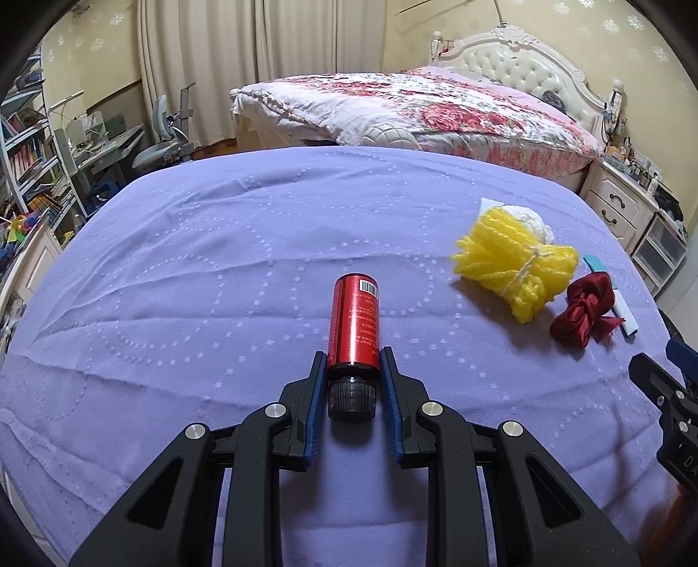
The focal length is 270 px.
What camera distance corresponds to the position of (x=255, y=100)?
0.903 metres

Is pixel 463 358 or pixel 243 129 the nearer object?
pixel 463 358

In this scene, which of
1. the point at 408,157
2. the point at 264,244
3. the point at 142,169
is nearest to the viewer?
the point at 264,244

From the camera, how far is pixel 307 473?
0.094 m

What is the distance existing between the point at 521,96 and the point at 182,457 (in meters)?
2.111

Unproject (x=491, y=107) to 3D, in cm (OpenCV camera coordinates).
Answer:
(52.2, -69.5, 72.5)

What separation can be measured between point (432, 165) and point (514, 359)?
9.50 inches

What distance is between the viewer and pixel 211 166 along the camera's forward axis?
0.985 feet

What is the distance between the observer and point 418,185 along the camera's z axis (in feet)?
0.813

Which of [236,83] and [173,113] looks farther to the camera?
[236,83]

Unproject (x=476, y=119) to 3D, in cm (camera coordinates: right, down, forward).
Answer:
(31.9, -44.8, 52.9)

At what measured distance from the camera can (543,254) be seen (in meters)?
0.119

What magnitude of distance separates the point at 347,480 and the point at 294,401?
0.047 meters

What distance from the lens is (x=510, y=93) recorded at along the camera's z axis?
47.28 inches

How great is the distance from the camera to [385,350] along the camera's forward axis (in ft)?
0.357

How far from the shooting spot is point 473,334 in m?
0.139

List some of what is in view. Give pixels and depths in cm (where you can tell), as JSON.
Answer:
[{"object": "red bottle", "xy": [354, 322], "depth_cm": 11.6}, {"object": "white wad", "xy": [535, 223], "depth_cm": 15.9}, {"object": "purple cloth", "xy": [218, 271], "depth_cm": 17.0}, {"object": "yellow foam net", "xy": [515, 271]}, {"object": "dark red ribbon", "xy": [583, 312], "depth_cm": 12.3}]

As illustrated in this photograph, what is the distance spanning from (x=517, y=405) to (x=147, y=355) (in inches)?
8.29
